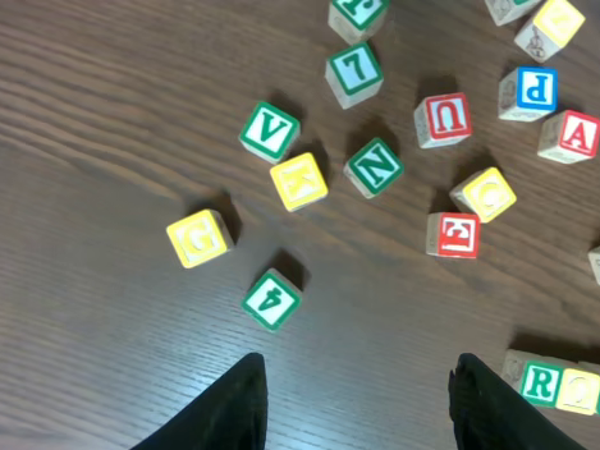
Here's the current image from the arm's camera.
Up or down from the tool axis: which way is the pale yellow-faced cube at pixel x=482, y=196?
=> down
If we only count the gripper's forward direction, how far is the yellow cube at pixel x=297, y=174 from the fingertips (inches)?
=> ~7.6 inches
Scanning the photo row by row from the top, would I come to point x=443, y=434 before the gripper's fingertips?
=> no
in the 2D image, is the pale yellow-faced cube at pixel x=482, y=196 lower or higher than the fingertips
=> higher
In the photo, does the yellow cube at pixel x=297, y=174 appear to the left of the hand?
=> yes
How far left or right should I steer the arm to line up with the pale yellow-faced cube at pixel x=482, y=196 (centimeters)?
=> 8.9 centimeters to the right
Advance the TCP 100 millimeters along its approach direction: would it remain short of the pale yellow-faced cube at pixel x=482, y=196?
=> yes
